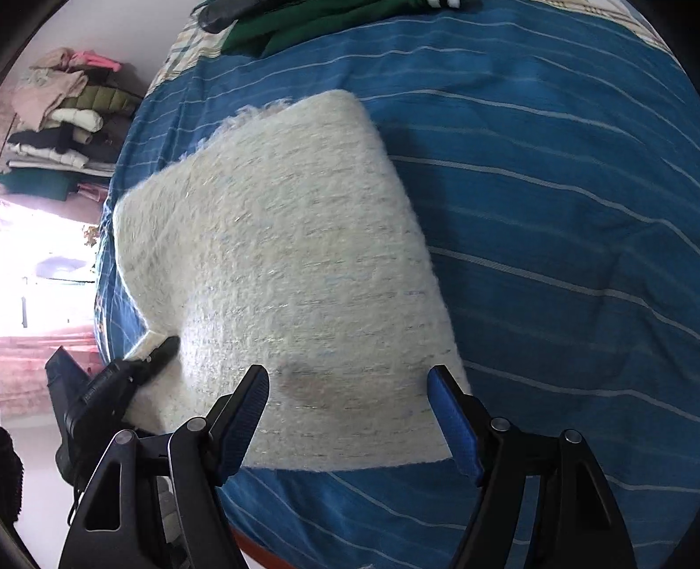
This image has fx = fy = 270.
Operator: Camera-to-point 352,119 range (meters)? Digits only.
Robot: 0.151
Operator: Judging from the image, how far is the cream sweater seen at 287,272 from point 352,119 (meters)? Digits only.
Robot: 0.105
Operator: Find the distance between point 468,270 and the camera. Use meters. Digits only.
Robot: 0.178
Operator: What distance is the cream sweater seen at 287,272 from the camera at (meters)? Digits only.
Robot: 0.146
Operator: what depth is point 312,166 at
Use meters. Digits only.
Robot: 0.149
